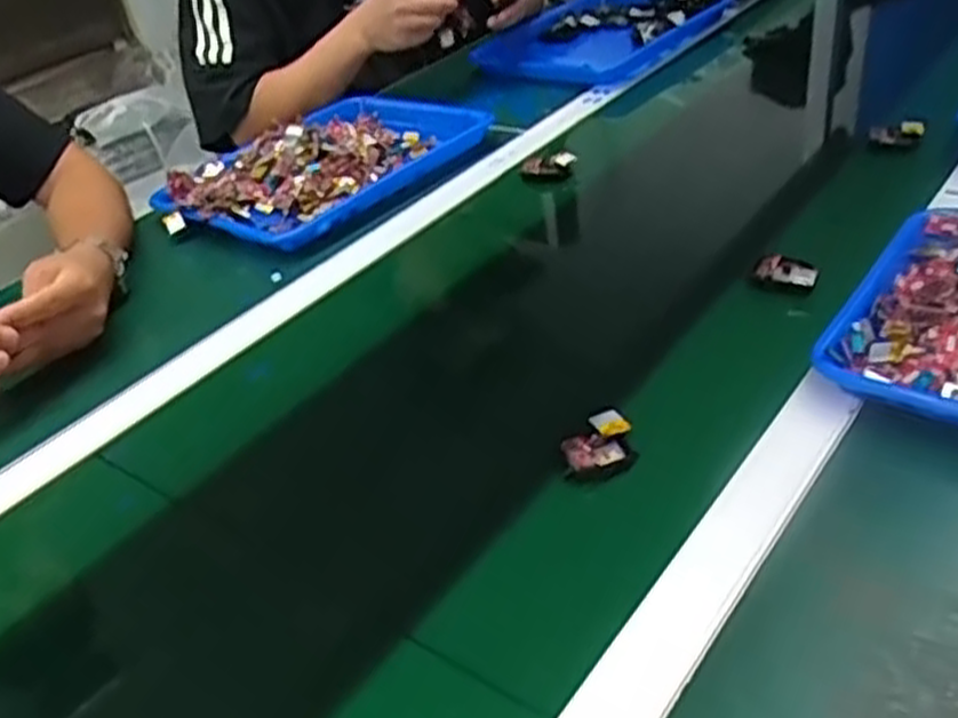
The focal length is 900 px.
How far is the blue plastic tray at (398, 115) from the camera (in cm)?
99.7
